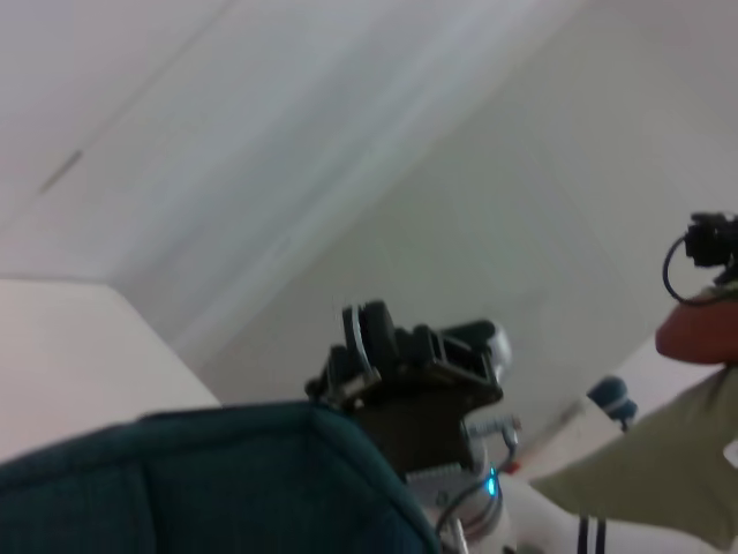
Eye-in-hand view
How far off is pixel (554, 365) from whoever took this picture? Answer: Along the camera's viewing axis, pixel (554, 365) is 1590 mm out.
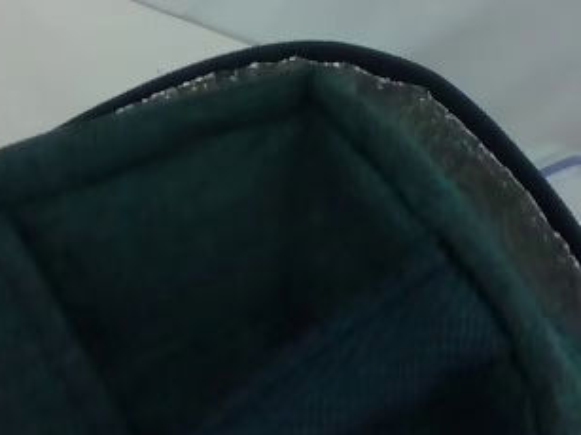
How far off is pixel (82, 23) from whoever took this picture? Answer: Along the camera's viewing axis, pixel (82, 23) is 578 mm out.
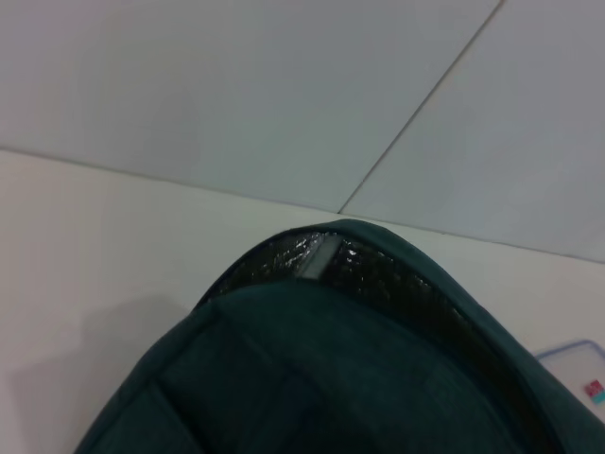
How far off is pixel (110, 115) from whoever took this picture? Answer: Along the camera's viewing axis, pixel (110, 115) is 433 mm out.
